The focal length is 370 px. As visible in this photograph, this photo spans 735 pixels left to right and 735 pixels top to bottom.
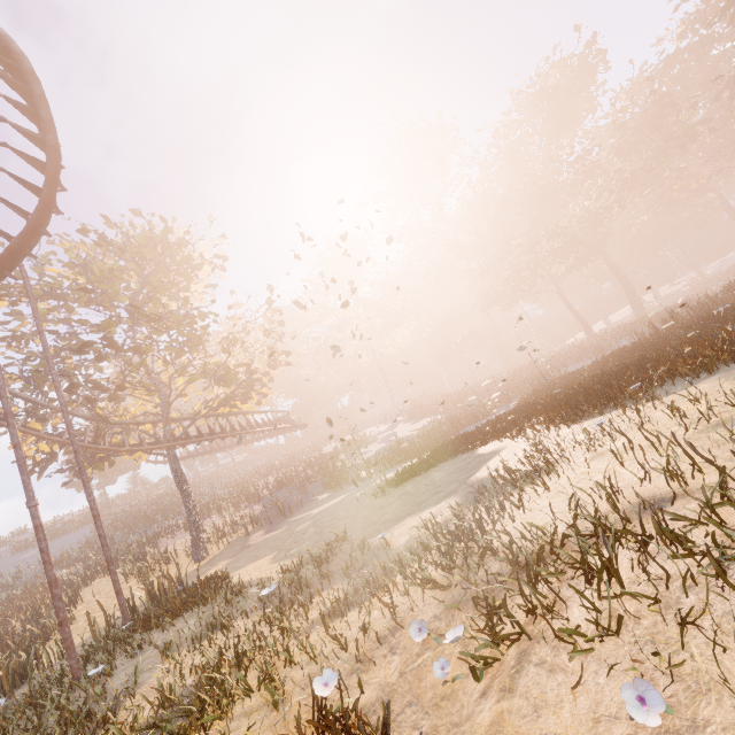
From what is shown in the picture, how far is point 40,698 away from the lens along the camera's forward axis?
22.6 feet

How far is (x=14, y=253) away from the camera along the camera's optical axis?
35.4 ft

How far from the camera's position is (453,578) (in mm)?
4289

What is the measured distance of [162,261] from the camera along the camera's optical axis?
22.1 meters

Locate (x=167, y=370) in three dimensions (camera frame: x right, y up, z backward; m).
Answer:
(-14.26, -0.20, -26.16)

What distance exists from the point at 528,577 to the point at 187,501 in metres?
21.2

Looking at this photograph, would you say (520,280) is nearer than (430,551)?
No

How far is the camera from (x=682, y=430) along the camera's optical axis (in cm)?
443

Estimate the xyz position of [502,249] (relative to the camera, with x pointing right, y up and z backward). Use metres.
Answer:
(16.45, 14.35, -44.81)

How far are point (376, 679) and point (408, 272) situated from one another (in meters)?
55.9

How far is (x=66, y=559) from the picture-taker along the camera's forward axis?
3083cm

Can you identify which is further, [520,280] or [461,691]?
[520,280]

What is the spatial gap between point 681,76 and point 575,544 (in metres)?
73.4

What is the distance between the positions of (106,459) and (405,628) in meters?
23.1

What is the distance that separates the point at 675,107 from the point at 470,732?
60405 mm

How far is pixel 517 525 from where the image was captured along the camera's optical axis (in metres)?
4.68

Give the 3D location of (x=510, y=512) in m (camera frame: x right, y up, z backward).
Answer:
(2.09, -2.13, -5.38)

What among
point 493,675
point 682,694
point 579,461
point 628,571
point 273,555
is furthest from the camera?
point 273,555

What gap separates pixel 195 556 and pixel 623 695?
2182 centimetres

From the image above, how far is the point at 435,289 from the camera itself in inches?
2224

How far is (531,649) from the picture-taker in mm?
2924

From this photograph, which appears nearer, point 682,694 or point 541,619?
point 682,694

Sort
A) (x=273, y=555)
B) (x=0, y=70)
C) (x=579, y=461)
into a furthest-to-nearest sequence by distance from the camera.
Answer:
1. (x=0, y=70)
2. (x=273, y=555)
3. (x=579, y=461)
